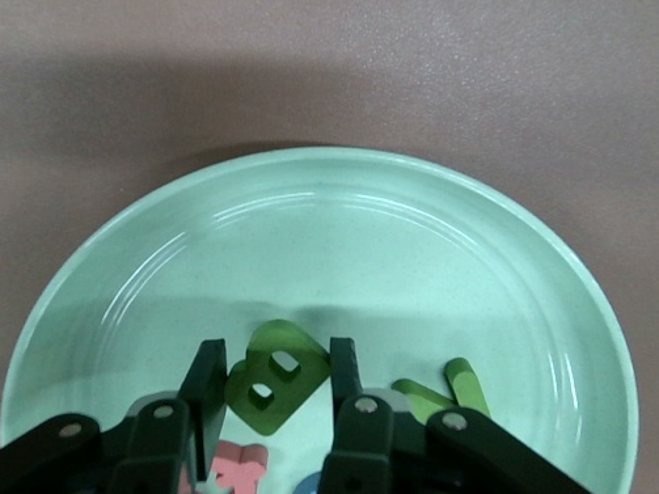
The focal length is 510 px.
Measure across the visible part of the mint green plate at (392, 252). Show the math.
Real span: about 16.6 cm
Edges: (49, 284), (619, 332)
Span in the image = sqrt((619 - 49)^2 + (332 - 284)^2) = 572 px
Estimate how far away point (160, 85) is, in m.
0.159
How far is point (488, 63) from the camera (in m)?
0.159
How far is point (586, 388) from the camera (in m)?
0.164
